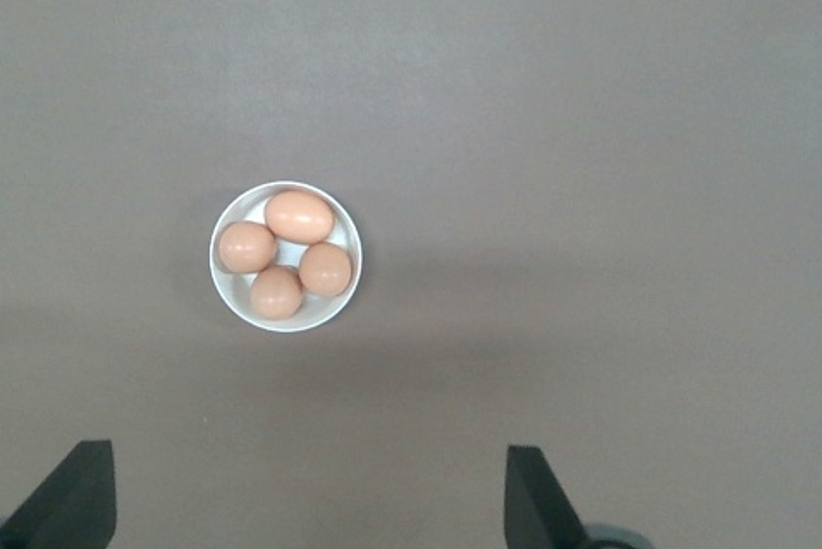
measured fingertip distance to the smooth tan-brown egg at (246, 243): 36.4 cm.
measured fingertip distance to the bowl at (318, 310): 37.4 cm.
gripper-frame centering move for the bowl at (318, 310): 1.9 cm left; 5.7 cm down.
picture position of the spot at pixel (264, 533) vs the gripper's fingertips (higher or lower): Lower.
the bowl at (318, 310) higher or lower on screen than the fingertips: Higher.
